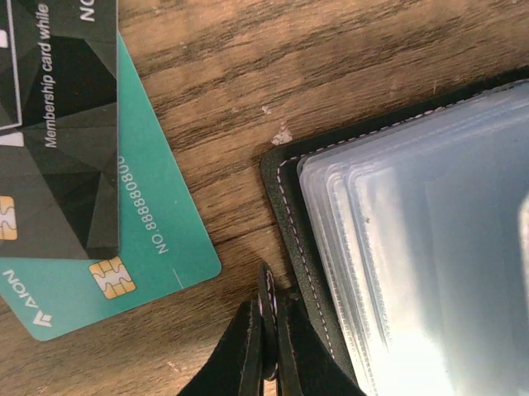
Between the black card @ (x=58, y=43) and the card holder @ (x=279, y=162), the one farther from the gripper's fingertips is the black card.
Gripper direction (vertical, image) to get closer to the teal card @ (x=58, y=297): up.
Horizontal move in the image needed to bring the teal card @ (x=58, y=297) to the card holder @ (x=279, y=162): right.
